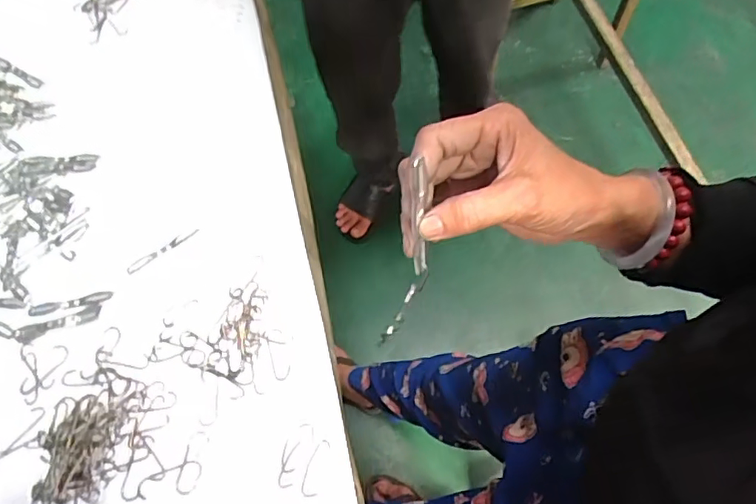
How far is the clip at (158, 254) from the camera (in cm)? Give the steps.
Endpoints: (126, 272), (197, 229)
Actual size: about 7.2 cm
Size in pixels = sqrt((197 - 126)^2 + (272 - 229)^2) = 83 px
Focal length: about 540 px
Depth = focal length * actual size / size in pixels = 540 * 7.2 / 83 = 46.8 cm
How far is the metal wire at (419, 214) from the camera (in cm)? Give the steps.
Endpoints: (420, 157), (420, 276)
Actual size: about 6.0 cm
Size in pixels = 276 - 157 = 119 px
Depth = focal length * actual size / size in pixels = 540 * 6.0 / 119 = 27.2 cm
